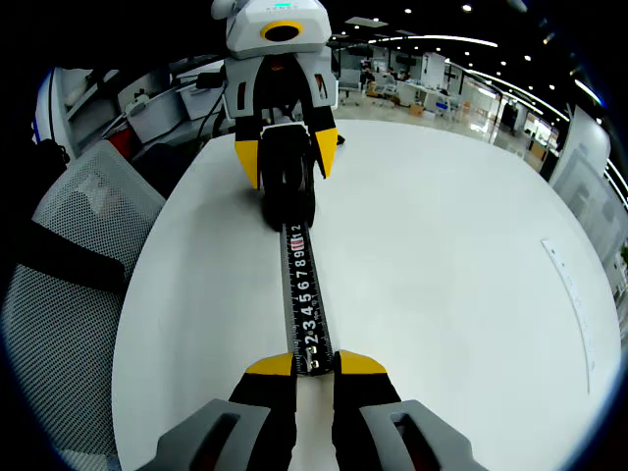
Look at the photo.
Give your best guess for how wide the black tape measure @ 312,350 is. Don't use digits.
twenty-three millimetres
